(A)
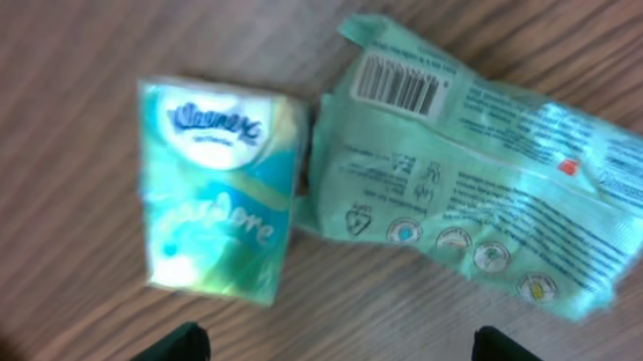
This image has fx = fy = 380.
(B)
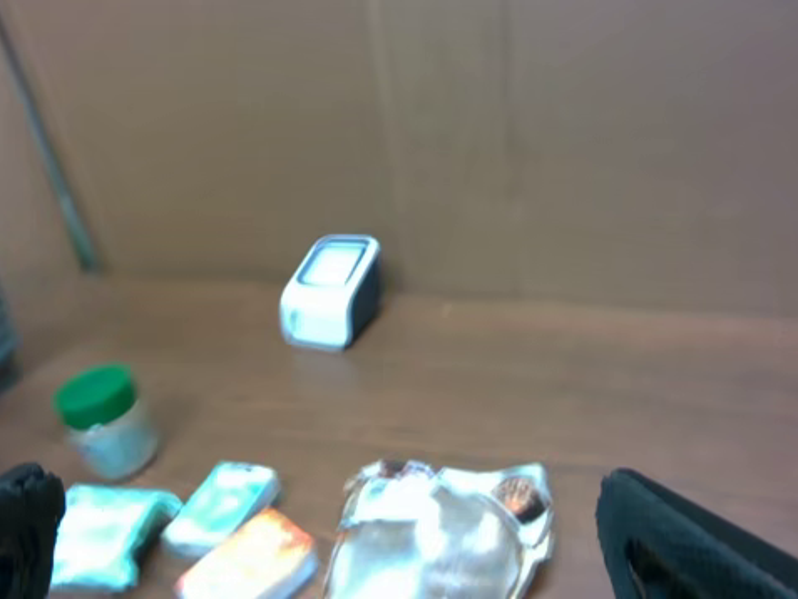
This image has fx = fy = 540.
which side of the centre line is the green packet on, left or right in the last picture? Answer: left
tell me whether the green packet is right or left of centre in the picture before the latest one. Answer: right
